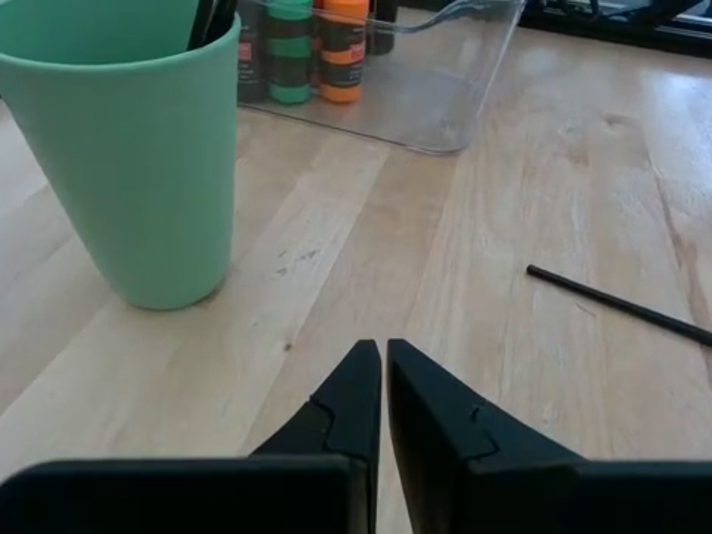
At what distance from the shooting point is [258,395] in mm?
199

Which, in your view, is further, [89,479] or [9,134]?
[9,134]

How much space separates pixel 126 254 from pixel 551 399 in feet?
0.623

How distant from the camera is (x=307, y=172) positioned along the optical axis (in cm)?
32.1

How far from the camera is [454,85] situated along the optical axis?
0.318 metres

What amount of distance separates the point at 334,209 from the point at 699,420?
20.7 cm

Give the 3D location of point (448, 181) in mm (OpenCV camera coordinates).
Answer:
(62, -58, 329)

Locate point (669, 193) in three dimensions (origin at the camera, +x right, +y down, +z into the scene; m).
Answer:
(0.218, -0.051, 0.342)

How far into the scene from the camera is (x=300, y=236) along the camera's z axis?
27.4 centimetres

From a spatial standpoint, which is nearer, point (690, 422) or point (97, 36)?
point (97, 36)

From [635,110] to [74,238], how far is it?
1.507 feet

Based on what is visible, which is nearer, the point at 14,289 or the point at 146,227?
the point at 146,227

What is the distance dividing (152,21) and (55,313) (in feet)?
0.451

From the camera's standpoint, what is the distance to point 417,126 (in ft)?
1.116

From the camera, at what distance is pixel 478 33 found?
0.294 metres

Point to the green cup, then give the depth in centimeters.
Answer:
(123, 149), 15.3 centimeters

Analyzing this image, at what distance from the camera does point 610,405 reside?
0.696 ft

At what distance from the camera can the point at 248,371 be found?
0.207 metres
